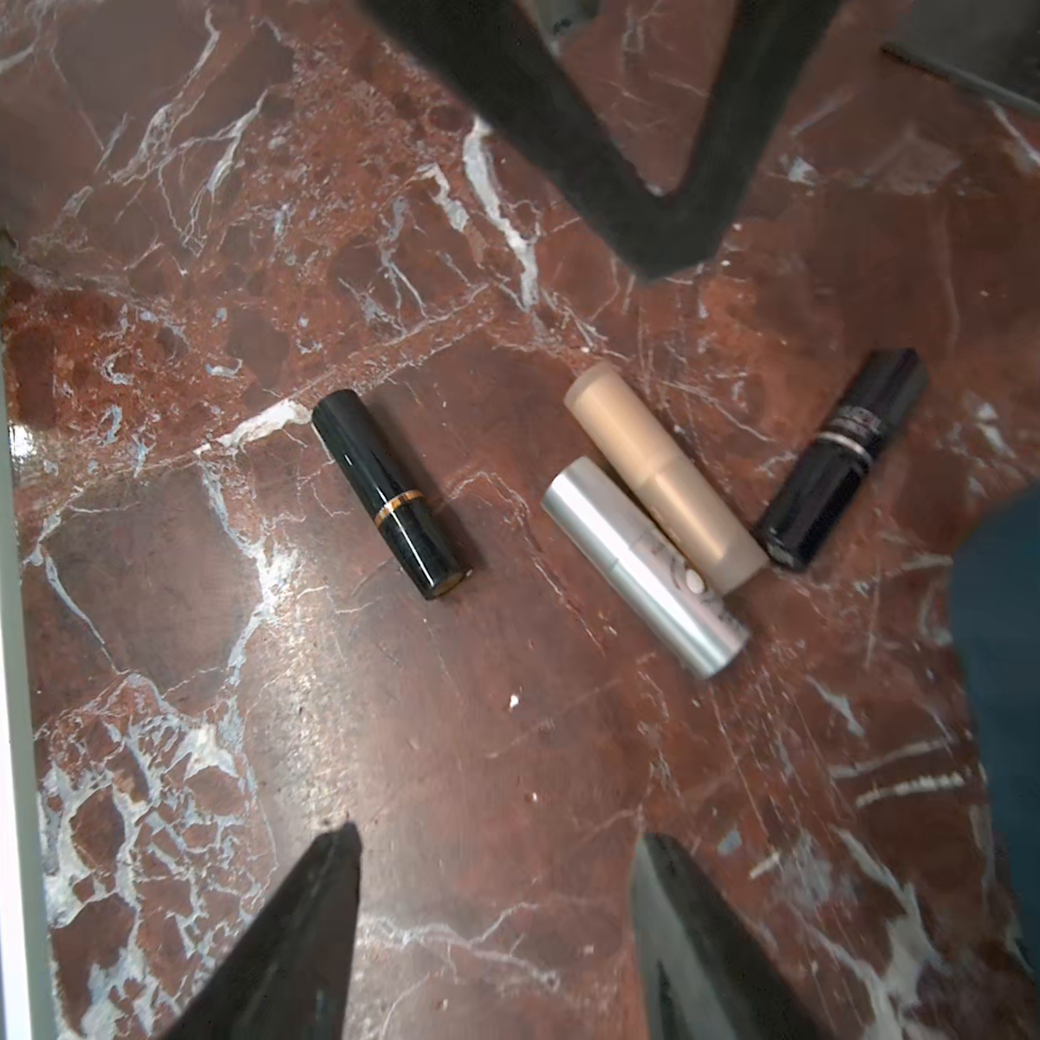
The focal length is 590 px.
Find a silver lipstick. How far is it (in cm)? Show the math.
Pixel: (593, 510)
Endpoints: (560, 473), (729, 662)
Apparent size = sqrt((729 - 560)^2 + (662 - 473)^2) = 254 px
Actual size ≈ 7.6 cm
Depth = focal length * actual size / apparent size = 590 * 7.6 / 254 = 17.7 cm
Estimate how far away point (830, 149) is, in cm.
23.0
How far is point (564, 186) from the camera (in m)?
0.09
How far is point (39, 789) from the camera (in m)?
0.22
